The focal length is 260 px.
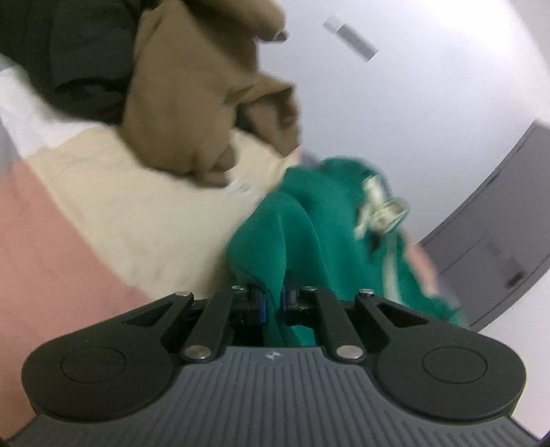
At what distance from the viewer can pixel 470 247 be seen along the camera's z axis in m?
1.330

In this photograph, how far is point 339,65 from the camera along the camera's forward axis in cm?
124.9

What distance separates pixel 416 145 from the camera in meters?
1.449

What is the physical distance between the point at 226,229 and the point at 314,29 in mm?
1433

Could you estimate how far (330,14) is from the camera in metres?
1.069

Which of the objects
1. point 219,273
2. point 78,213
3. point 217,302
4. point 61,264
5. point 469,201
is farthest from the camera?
point 469,201

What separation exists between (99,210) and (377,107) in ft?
5.167

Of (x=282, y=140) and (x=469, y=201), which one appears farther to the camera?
(x=469, y=201)

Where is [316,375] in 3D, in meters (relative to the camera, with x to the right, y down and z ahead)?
(0.010, 0.035, 0.052)

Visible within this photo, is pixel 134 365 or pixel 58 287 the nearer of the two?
pixel 134 365

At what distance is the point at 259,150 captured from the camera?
443mm

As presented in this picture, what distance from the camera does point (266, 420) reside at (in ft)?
0.127

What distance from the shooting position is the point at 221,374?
2.03 inches

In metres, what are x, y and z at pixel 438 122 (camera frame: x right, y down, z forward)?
(1.063, -0.656, 1.338)

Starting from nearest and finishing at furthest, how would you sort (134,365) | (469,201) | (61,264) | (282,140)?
(134,365) < (61,264) < (282,140) < (469,201)

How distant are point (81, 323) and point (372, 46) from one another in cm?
164.6

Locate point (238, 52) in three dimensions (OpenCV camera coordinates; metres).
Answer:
(-0.048, -0.224, 0.281)

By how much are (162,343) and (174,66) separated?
26.0cm

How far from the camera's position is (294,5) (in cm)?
105.8

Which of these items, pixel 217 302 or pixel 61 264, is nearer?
pixel 217 302

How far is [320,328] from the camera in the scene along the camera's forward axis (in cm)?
7.5

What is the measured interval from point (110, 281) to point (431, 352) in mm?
170

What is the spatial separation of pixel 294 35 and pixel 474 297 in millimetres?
1822
